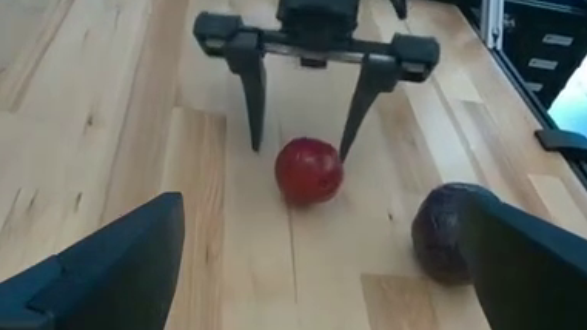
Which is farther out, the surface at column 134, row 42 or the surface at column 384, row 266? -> surface at column 134, row 42
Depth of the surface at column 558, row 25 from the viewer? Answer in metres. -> 0.722
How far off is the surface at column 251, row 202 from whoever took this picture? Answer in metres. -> 0.351
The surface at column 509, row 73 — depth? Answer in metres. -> 0.569
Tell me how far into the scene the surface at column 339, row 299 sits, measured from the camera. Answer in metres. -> 0.312
